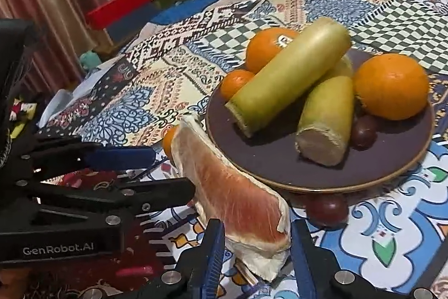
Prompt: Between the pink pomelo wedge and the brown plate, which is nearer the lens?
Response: The pink pomelo wedge

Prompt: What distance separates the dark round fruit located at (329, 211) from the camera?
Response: About 0.15 m

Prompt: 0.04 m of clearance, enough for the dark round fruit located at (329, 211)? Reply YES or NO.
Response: YES

